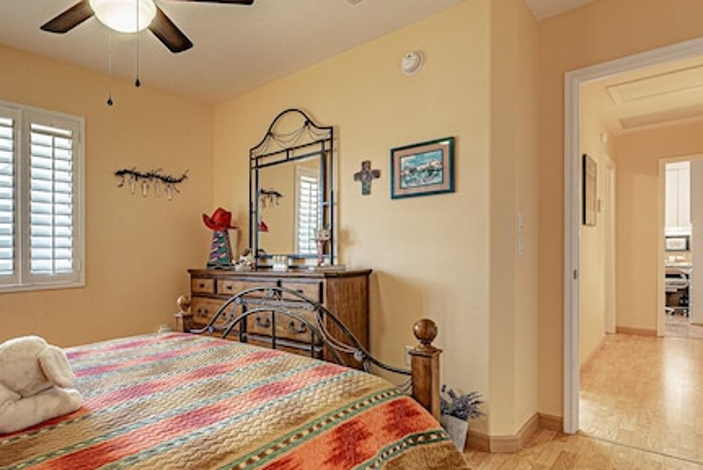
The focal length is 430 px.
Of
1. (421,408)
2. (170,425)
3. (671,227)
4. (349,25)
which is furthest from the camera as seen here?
(671,227)

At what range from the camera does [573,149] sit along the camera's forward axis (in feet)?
9.59

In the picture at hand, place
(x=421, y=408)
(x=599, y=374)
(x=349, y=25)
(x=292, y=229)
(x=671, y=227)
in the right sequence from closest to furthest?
(x=421, y=408) → (x=349, y=25) → (x=292, y=229) → (x=599, y=374) → (x=671, y=227)

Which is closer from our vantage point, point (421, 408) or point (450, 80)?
point (421, 408)

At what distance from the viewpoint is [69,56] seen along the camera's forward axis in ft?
9.48

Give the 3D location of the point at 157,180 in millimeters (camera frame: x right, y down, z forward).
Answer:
(-1720, -481, 3580)

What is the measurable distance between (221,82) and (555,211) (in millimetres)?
2719

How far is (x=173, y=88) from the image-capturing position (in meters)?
3.63

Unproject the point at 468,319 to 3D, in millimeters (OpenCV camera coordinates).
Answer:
(660, 498, 2648)

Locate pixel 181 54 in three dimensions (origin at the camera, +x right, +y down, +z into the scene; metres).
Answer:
(-1.24, -1.30, 3.01)

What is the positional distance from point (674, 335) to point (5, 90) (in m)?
7.41

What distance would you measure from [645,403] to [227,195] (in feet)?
12.1

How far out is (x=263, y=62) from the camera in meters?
3.30

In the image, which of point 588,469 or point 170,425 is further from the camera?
point 588,469

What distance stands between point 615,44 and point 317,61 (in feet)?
6.15

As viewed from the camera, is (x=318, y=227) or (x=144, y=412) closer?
(x=144, y=412)

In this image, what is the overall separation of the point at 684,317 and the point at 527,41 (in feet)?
21.1

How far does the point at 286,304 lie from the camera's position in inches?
112

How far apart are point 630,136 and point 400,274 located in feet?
15.2

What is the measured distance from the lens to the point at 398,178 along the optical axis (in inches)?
116

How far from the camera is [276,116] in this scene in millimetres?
3640

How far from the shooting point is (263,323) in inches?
117

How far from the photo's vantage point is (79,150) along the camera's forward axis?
302 cm
